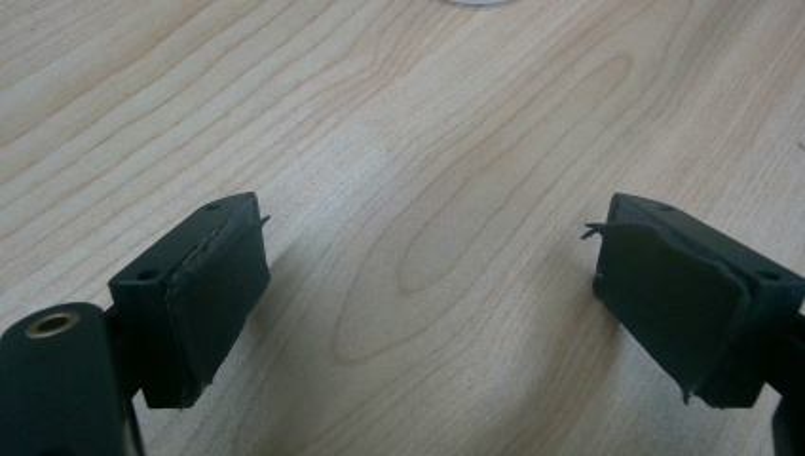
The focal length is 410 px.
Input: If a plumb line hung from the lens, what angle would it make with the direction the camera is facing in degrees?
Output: 24 deg
